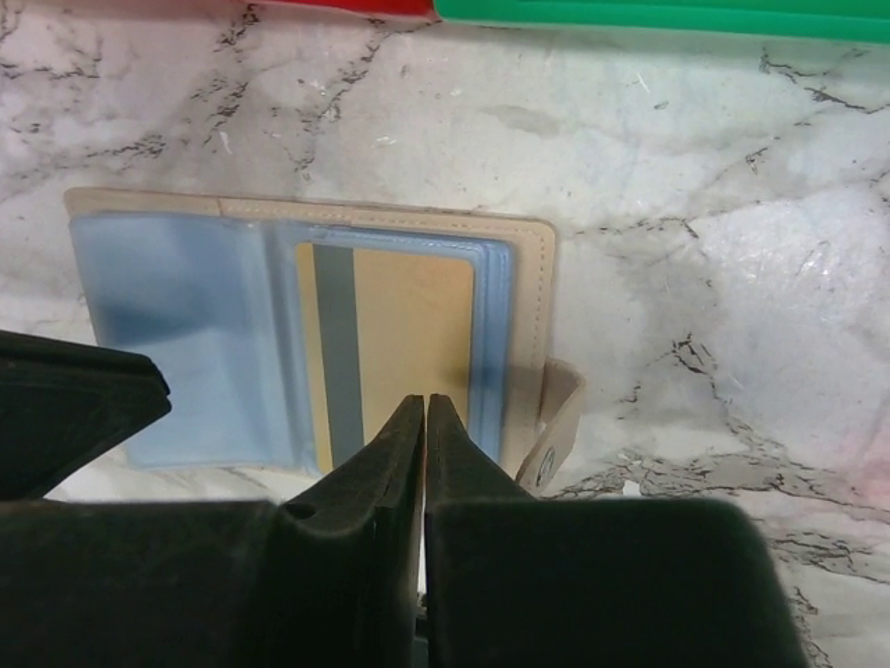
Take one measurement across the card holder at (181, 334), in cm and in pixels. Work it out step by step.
True size ~ 15.0 cm
Edge pixels: (91, 326), (548, 352)
Size in pixels = sqrt((548 - 91)**2 + (352 - 326)**2) = 458 px
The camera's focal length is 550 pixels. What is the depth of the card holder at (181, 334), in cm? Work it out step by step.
Depth = focal length * true size / size in pixels = 550 * 15.0 / 458 = 18.0 cm
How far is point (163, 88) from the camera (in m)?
0.159
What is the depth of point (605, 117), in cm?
13.2
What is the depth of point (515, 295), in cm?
15.6
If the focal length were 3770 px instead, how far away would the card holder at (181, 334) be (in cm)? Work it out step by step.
Depth = focal length * true size / size in pixels = 3770 * 15.0 / 458 = 123.5 cm
